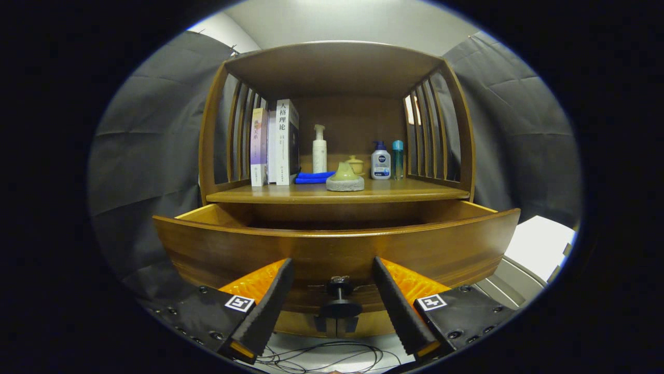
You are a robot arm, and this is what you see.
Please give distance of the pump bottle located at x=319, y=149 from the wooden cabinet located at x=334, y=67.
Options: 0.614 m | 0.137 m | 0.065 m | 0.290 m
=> 0.290 m
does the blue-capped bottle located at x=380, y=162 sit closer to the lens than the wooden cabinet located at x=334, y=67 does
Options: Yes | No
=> No
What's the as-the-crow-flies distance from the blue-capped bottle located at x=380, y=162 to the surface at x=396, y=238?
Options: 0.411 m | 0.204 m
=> 0.411 m
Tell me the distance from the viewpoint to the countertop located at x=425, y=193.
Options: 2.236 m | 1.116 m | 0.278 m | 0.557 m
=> 0.278 m
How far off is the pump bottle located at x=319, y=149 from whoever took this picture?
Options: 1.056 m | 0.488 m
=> 0.488 m
